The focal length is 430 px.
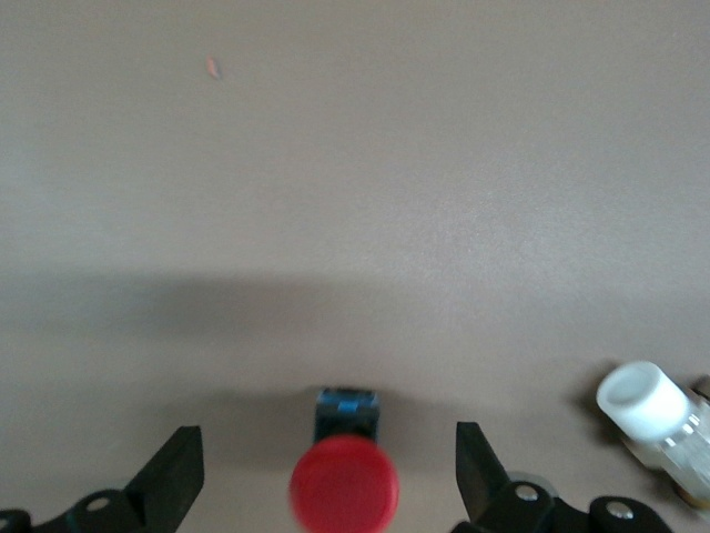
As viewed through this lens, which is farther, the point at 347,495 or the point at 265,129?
the point at 265,129

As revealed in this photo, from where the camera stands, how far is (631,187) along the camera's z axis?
23.3 cm

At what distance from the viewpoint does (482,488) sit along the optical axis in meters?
0.117

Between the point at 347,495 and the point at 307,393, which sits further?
the point at 307,393

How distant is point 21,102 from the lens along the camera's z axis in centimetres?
22.2

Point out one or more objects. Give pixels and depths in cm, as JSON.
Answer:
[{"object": "red button", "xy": [343, 489], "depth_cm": 15.1}]

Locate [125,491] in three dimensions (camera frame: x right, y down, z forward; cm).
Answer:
(-6.1, 5.8, 11.3)

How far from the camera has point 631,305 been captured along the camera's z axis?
0.234m

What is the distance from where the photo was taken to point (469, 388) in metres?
0.231

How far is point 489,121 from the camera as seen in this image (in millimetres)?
230

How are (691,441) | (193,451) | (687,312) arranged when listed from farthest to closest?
1. (687,312)
2. (691,441)
3. (193,451)

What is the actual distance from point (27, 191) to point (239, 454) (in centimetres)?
17.7

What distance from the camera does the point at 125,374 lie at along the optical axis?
0.224 m

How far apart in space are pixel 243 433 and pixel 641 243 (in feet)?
0.784

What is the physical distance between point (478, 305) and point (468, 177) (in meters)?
0.069

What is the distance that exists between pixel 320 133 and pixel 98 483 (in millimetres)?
218

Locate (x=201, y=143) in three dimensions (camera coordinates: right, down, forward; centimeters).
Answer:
(-8.3, -6.7, 22.5)

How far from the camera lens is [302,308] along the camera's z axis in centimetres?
22.8
